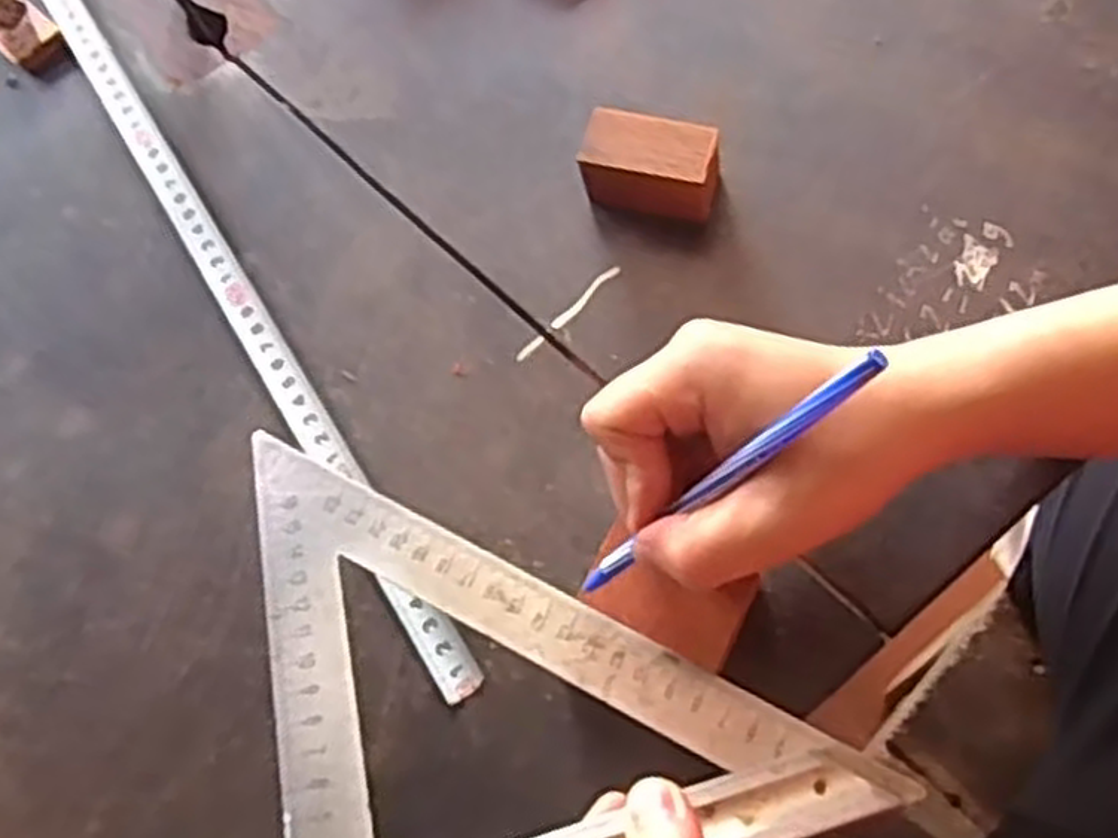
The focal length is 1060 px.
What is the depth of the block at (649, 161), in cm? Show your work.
Edges: (578, 168), (720, 168)
Actual span ≈ 6.2 cm
Apparent span = 720 − 578 = 142 px
Distance from the camera = focal length × actual span / apparent span = 1060 × 6.2 / 142 = 46.3 cm
